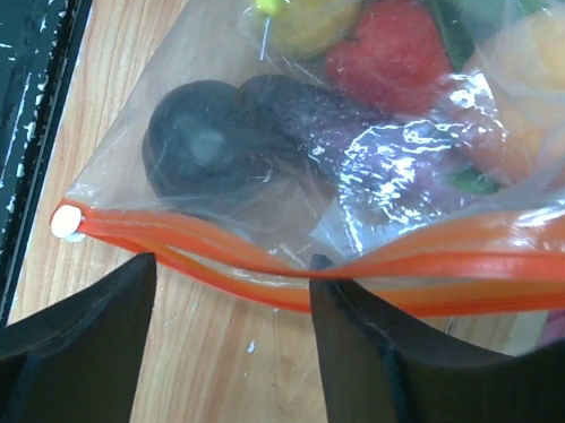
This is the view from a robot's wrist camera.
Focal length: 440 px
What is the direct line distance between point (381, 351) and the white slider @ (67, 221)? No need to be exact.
Roughly 16 centimeters in a straight line.
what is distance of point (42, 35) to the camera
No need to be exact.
24 centimeters, roughly.
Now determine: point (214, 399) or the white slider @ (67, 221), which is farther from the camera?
Point (214, 399).
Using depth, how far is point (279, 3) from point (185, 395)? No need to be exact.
Approximately 21 centimeters.
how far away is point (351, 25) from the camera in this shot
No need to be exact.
19 centimeters, roughly.
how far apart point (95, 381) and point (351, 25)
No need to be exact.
Around 17 centimeters, point to point.
